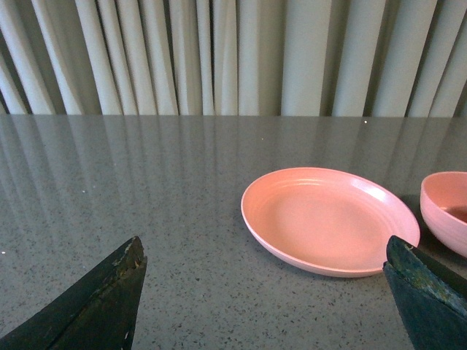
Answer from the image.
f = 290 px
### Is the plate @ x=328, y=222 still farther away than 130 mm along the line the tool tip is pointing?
Yes

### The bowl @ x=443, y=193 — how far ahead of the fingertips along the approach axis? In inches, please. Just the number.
8.7

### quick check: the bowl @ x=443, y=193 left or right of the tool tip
right

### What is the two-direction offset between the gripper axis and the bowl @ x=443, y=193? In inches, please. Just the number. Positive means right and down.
+9.9, +4.9

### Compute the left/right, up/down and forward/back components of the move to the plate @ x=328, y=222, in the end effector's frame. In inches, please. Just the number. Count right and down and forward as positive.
+4.2, +6.0, +7.9

